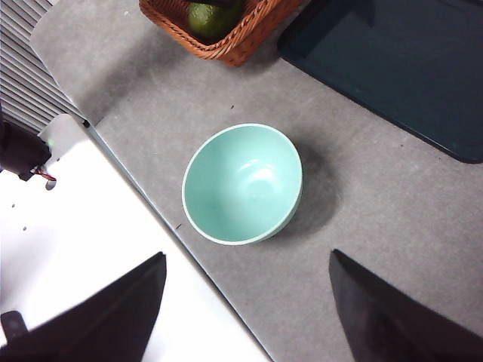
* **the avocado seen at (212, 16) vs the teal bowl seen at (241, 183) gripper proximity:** The teal bowl.
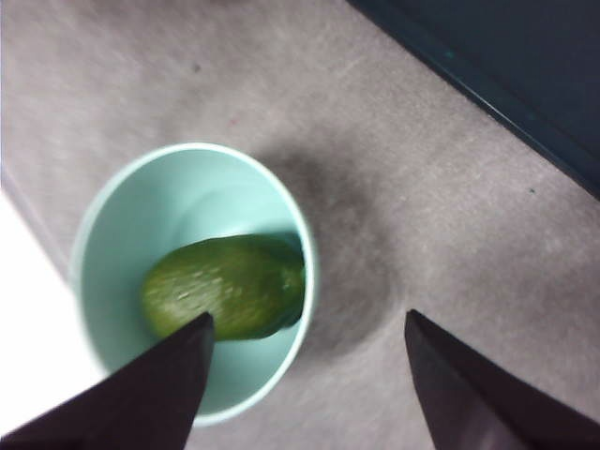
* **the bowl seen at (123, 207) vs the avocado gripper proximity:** The avocado.
